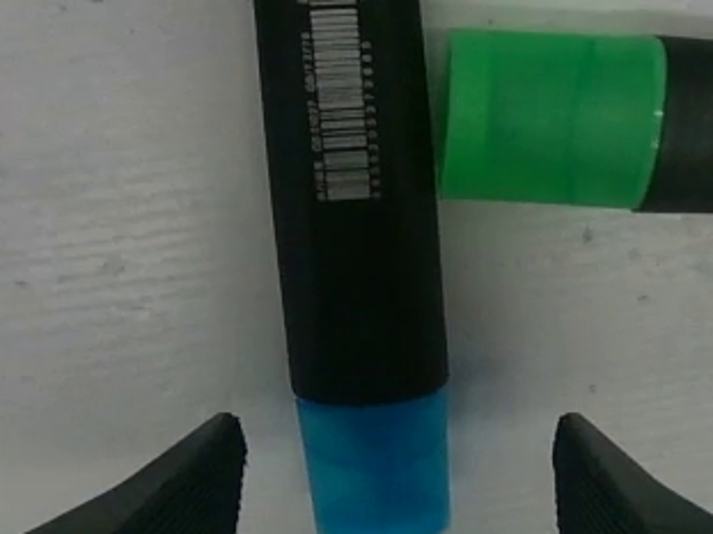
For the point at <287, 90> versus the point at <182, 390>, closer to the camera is the point at <287, 90>.
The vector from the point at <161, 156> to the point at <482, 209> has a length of 5.4 cm.
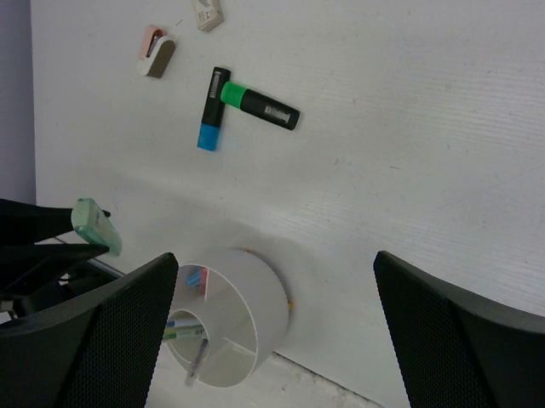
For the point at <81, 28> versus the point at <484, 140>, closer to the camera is the point at <484, 140>.
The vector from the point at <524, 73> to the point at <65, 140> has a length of 69.8 cm.
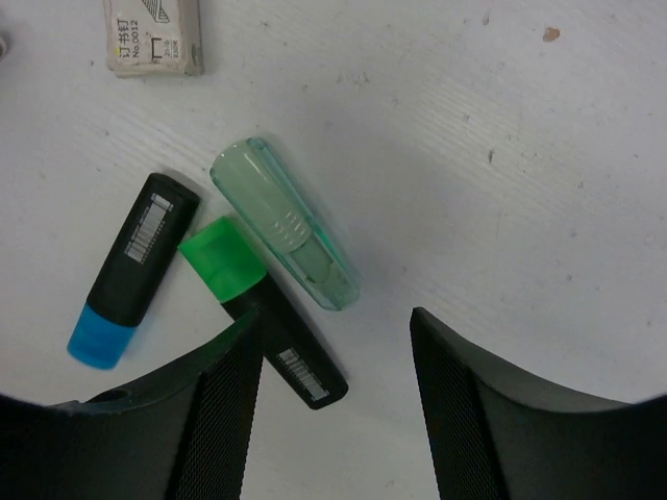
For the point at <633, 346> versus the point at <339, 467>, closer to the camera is the point at <633, 346>.
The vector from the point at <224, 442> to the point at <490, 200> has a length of 13.6 cm.
